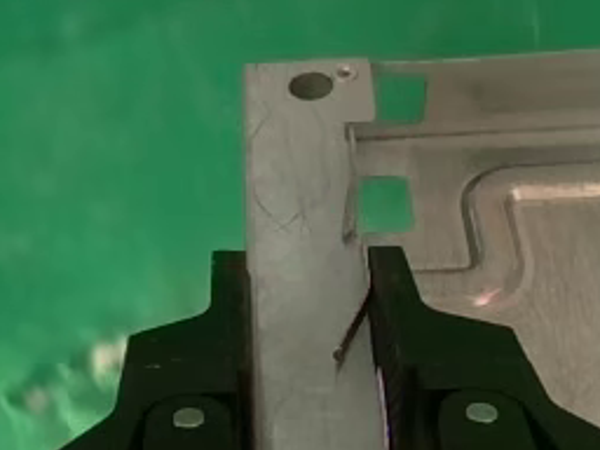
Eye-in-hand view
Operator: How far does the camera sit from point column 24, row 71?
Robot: 0.326 meters
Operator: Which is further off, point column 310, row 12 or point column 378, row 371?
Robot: point column 310, row 12
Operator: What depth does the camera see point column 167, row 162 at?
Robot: 0.294 meters
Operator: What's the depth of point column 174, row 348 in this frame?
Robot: 0.137 meters
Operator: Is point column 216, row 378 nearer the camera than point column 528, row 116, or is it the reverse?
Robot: point column 216, row 378
